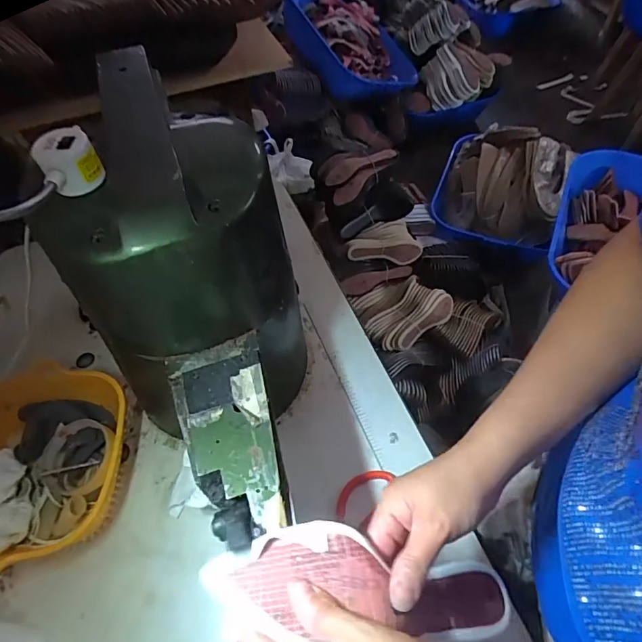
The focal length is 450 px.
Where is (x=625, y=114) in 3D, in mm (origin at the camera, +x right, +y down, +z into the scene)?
(1538, -1042, 2283)

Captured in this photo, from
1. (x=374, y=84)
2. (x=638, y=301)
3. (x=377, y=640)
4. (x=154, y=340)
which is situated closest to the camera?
(x=377, y=640)

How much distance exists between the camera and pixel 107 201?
0.34 m

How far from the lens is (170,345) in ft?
1.41

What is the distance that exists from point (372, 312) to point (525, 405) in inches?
41.13

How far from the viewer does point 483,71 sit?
2.13m

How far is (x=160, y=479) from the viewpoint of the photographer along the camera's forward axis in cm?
54.5

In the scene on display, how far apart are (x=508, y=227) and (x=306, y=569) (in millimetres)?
1564

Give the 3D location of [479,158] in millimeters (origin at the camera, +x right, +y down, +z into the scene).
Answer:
(607, -620, 1728)

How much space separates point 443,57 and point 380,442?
6.922 feet

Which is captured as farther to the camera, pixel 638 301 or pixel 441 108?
pixel 441 108

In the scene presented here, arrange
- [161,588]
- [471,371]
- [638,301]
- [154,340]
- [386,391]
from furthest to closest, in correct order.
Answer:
[471,371], [386,391], [161,588], [154,340], [638,301]

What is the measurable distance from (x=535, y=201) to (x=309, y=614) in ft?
5.49

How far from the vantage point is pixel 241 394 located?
0.40 meters

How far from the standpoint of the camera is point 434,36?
210.9cm

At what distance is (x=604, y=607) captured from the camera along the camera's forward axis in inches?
10.38

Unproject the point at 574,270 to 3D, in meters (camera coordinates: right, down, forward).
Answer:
(0.627, -0.125, 1.116)

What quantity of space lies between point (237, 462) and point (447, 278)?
3.984 feet

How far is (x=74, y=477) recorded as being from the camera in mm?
536

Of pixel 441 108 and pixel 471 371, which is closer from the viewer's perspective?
pixel 471 371

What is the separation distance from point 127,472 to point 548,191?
161.3 centimetres

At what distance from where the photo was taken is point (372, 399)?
597 mm

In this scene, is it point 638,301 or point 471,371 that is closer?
point 638,301
